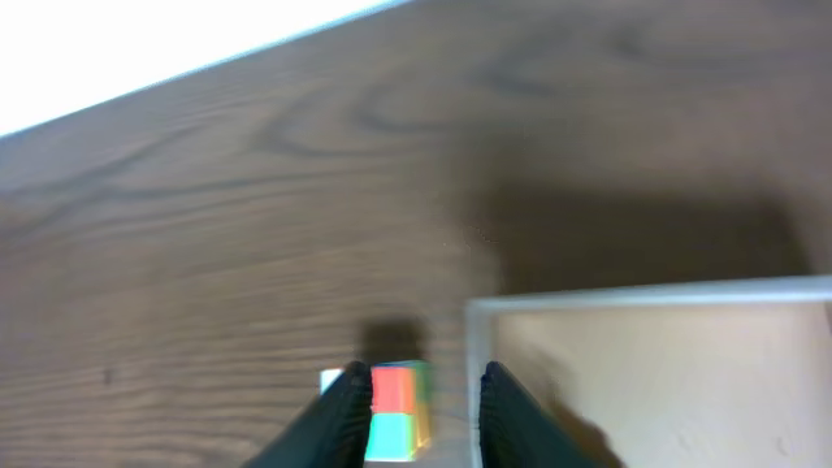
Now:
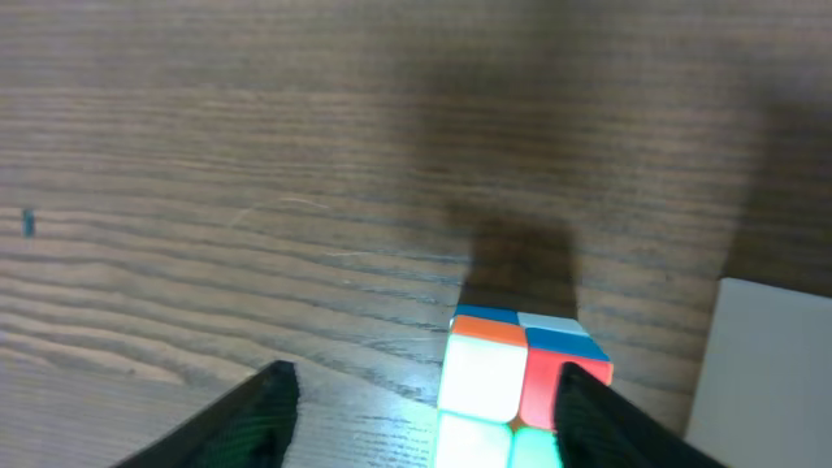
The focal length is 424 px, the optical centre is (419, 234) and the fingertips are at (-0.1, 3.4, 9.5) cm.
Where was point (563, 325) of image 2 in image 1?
[415, 363]
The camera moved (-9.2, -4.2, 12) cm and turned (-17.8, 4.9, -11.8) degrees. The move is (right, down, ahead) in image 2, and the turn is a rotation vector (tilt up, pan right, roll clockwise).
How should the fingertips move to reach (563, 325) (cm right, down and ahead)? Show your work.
Match in image 1: (415, 363)
Lens distortion: small
Corrected for the turn = (415, 363) rotated by (17.8, -4.9, 11.8) degrees = (367, 222)
Parallax in x = 367 - 563 = -196 px
Pixels from centre = 367 - 419 = -52 px
Depth = (focal length * move right - pixels from centre * move ahead) / parallax = (424 * (-9.2) - (-52) * 12) / (-196) = (-3900.8 - (-624)) / (-196) = -3276.8 / (-196) = 16.7 cm
Right of the camera = (x - centre x) * depth / focal length = (563 - 419) * 16.7 / 424 = 5.7 cm
Down from the camera = (y - centre y) * depth / focal length = (325 - 234) * 16.7 / 424 = 3.6 cm
From the fingertips = (right, down, depth) - fingertips = (5.7, 3.6, 16.7) - (-0.1, 3.4, 9.5) = (5.8, 0.2, 7.2) cm
Would closing now pinch that exact spot? no
